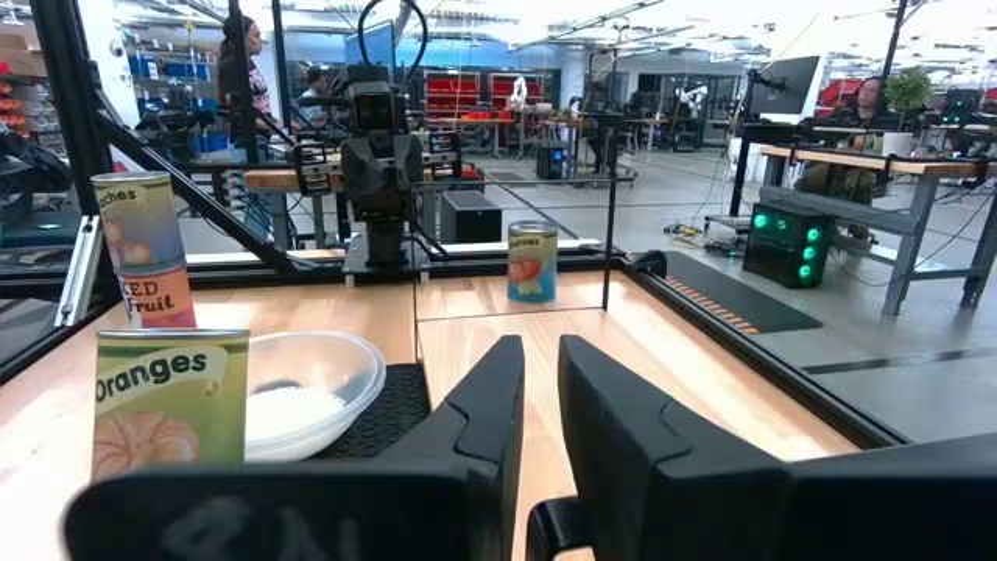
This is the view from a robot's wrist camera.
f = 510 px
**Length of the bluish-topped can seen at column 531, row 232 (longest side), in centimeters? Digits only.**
10.7

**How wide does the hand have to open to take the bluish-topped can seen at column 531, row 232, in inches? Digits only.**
2.4

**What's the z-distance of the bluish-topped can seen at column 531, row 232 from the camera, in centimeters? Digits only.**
65.6

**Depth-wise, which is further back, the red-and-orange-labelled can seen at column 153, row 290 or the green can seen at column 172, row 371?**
red-and-orange-labelled can

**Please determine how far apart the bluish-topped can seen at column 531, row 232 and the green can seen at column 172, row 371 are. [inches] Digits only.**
18.9

